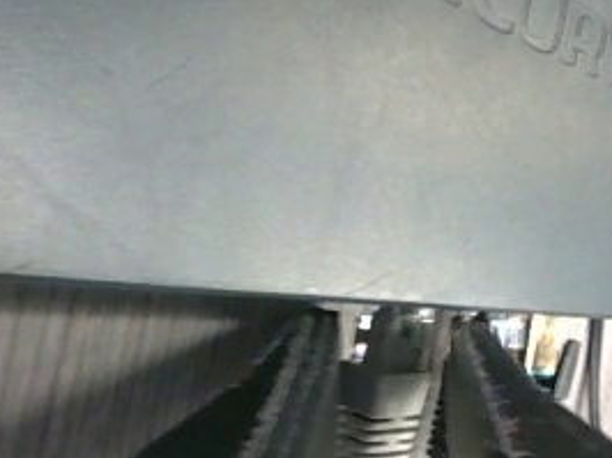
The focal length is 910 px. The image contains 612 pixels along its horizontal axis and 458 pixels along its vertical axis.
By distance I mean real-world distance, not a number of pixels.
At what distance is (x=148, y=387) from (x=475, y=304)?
5.2 centimetres

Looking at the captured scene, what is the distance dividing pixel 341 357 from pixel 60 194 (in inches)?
2.39

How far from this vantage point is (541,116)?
150 mm

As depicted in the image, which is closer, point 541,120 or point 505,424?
point 505,424

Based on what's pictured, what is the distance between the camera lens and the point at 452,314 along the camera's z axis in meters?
0.15

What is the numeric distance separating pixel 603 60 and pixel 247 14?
8.5cm

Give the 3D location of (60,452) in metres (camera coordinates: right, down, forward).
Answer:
(-0.032, 0.030, 0.126)

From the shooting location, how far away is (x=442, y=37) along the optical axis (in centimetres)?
12.9

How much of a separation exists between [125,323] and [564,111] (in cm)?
8.2

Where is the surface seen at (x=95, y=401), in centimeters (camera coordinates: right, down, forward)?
(-2.8, 2.4, 12.8)

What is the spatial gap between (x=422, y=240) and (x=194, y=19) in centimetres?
5.0

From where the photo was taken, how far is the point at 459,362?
0.409ft

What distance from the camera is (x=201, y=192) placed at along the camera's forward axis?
0.338 ft

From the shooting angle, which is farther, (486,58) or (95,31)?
(486,58)

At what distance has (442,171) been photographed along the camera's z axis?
134mm

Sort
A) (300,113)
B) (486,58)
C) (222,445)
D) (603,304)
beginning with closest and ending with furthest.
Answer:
(222,445)
(300,113)
(486,58)
(603,304)

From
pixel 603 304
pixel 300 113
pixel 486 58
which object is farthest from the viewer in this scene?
pixel 603 304

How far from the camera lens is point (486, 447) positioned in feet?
0.29

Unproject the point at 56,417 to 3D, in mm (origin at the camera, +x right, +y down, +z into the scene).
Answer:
(-33, 25, 124)

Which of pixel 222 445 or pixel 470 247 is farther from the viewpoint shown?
pixel 470 247

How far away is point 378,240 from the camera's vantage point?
0.413ft

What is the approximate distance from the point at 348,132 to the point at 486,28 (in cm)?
3.3

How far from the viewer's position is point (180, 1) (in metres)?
0.10
